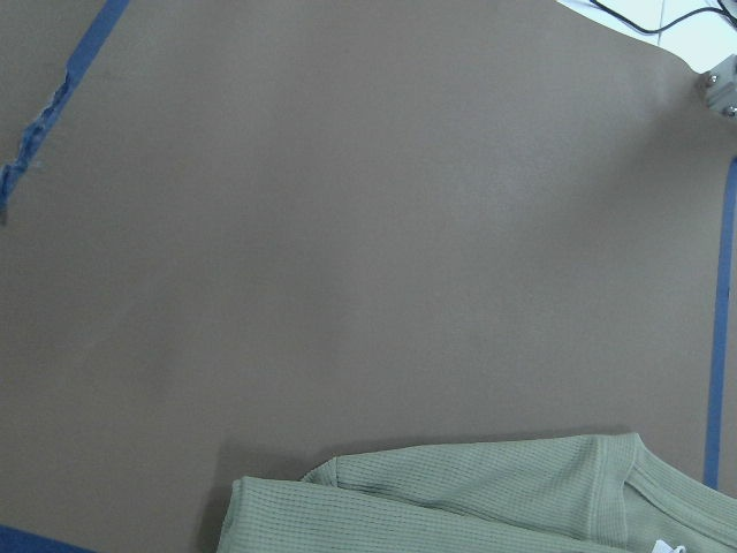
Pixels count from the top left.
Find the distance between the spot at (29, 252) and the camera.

23.8 centimeters

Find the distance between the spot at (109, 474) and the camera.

22.4 centimeters

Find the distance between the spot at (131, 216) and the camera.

25.5 centimeters

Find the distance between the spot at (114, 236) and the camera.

25.0 centimeters

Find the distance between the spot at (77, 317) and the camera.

23.6 centimeters

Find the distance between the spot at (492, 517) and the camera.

26.2 centimeters

